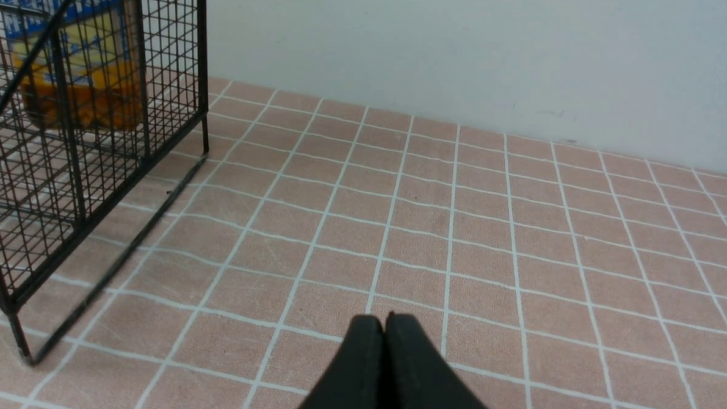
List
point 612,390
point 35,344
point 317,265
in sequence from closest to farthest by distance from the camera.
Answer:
point 612,390 < point 35,344 < point 317,265

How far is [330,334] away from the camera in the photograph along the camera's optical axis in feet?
1.07

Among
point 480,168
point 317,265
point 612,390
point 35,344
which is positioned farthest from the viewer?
point 480,168

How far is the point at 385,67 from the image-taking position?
57.7 centimetres

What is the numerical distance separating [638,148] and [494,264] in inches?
11.61

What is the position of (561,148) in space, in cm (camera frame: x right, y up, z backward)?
(20.8, 5.9, -58.6)

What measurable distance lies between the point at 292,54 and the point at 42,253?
1.138 feet

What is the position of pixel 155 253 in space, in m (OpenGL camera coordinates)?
(-0.135, -0.032, -0.359)

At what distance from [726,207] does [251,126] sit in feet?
1.51

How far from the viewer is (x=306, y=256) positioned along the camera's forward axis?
0.38 m

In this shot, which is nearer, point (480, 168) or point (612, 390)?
point (612, 390)

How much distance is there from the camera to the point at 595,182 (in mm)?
536

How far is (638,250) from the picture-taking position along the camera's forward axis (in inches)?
17.76

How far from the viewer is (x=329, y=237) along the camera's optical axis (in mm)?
403

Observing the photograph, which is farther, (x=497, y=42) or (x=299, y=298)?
(x=497, y=42)

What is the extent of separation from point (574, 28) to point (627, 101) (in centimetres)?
10.0

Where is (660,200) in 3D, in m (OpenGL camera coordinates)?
(0.278, 0.004, -0.524)

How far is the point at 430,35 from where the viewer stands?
1.812 feet

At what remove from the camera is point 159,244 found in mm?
367

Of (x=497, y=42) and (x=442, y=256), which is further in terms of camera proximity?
(x=497, y=42)

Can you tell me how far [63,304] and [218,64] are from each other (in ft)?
1.15

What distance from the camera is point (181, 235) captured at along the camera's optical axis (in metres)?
0.38

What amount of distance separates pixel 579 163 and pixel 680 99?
119mm
